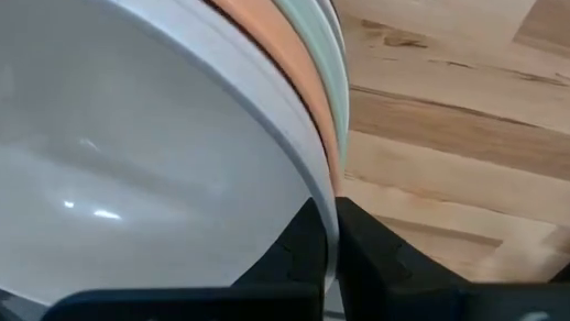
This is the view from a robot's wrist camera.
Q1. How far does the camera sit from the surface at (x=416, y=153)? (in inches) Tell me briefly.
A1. I'd say 11.8 in.

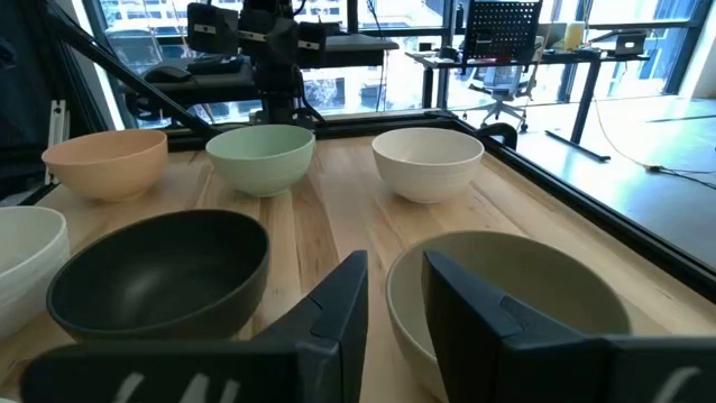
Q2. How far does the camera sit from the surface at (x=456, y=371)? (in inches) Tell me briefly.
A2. I'd say 3.0 in.

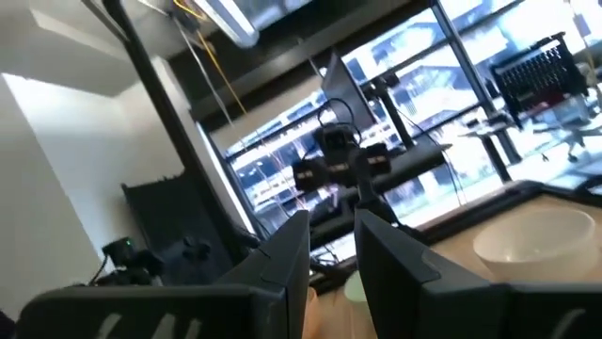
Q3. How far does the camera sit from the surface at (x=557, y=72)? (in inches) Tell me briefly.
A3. I'd say 80.3 in.

